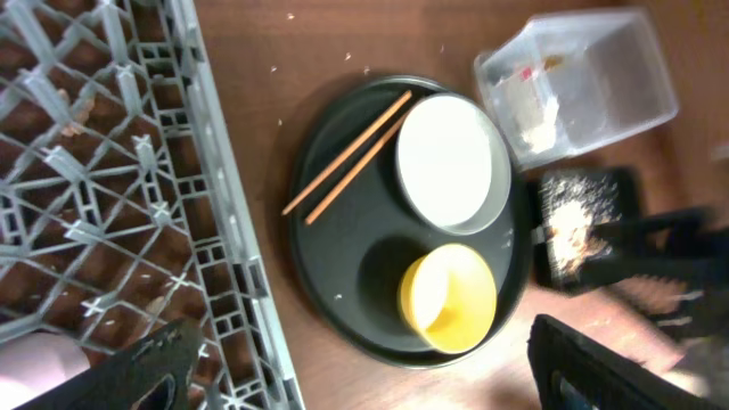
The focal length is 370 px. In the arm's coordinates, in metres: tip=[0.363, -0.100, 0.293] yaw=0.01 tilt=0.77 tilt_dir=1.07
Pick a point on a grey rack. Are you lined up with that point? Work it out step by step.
Grey rack: at (130, 255)
Where the gripper would land if lowered straight down: (232, 293)
Error right in the picture ~ -0.089 m
Error up in the picture ~ 0.033 m
Picture right, in the arm's axes = (cos(yaw), sin(yaw)) = (cos(0.01), sin(0.01)) = (1.000, 0.010)
Picture up, in the arm's axes = (-sin(yaw), cos(yaw)) = (-0.010, 1.000)
Move = error right * picture right + error up * picture up = -0.089 * (1.000, 0.010) + 0.033 * (-0.010, 1.000) = (-0.089, 0.032) m
Goal = tip + move = (0.363, -0.100) + (-0.089, 0.032) = (0.274, -0.068) m
Distance to move = sqrt((-0.089)**2 + 0.032**2) = 0.095 m
Lined up (within 0.02 m)? 0.095 >= 0.02, so no
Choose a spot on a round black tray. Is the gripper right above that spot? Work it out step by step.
Round black tray: at (355, 249)
Where the gripper would land if lowered straight down: (232, 293)
Error right in the picture ~ 0.134 m
Error up in the picture ~ 0.049 m
Picture right, in the arm's axes = (cos(yaw), sin(yaw)) = (cos(0.01), sin(0.01)) = (1.000, 0.010)
Picture up, in the arm's axes = (-sin(yaw), cos(yaw)) = (-0.010, 1.000)
Move = error right * picture right + error up * picture up = 0.134 * (1.000, 0.010) + 0.049 * (-0.010, 1.000) = (0.134, 0.050) m
Goal = tip + move = (0.363, -0.100) + (0.134, 0.050) = (0.497, -0.050) m
Distance to move = sqrt(0.134**2 + 0.050**2) = 0.143 m
Lined up (within 0.02 m)? 0.143 >= 0.02, so no
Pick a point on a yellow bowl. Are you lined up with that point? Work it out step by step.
Yellow bowl: at (447, 292)
Where the gripper would land if lowered straight down: (232, 293)
Error right in the picture ~ 0.261 m
Error up in the picture ~ 0.001 m
Picture right, in the arm's axes = (cos(yaw), sin(yaw)) = (cos(0.01), sin(0.01)) = (1.000, 0.010)
Picture up, in the arm's axes = (-sin(yaw), cos(yaw)) = (-0.010, 1.000)
Move = error right * picture right + error up * picture up = 0.261 * (1.000, 0.010) + 0.001 * (-0.010, 1.000) = (0.261, 0.004) m
Goal = tip + move = (0.363, -0.100) + (0.261, 0.004) = (0.624, -0.096) m
Distance to move = sqrt(0.261**2 + 0.004**2) = 0.261 m
Lined up (within 0.02 m)? 0.261 >= 0.02, so no
